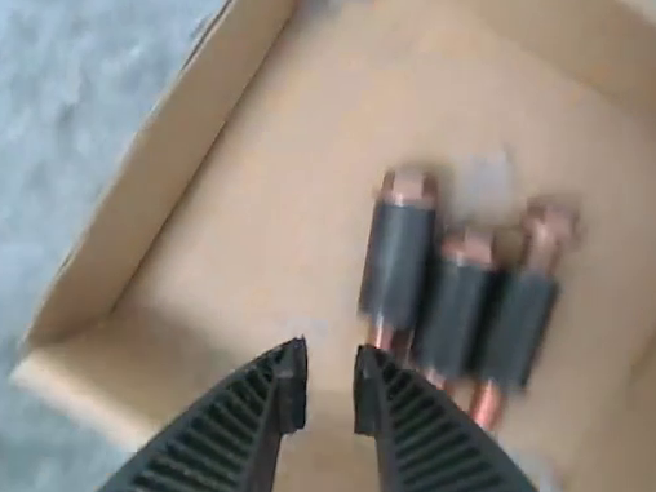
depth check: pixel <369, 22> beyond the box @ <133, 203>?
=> yes
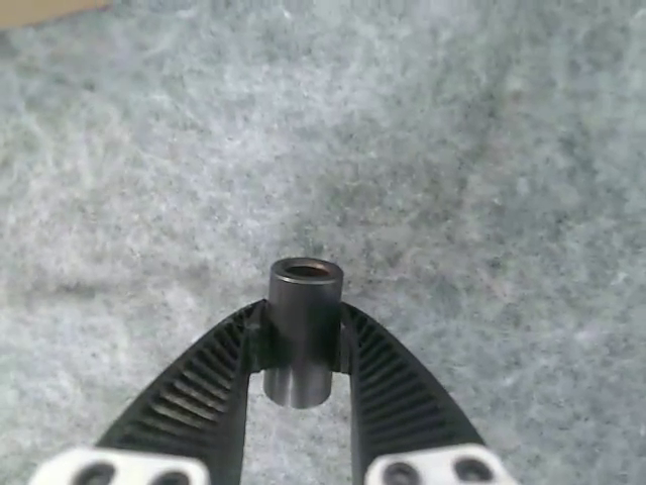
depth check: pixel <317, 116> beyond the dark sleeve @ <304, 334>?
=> yes
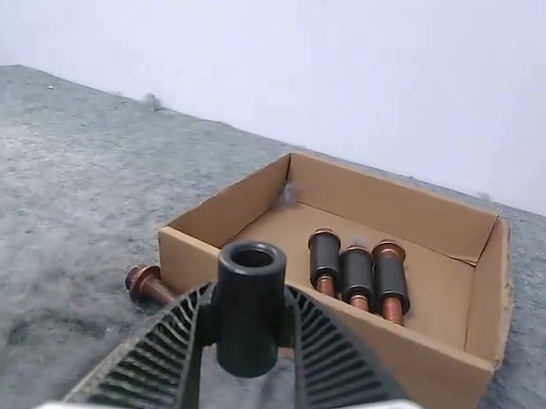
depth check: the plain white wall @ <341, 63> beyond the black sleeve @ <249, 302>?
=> yes
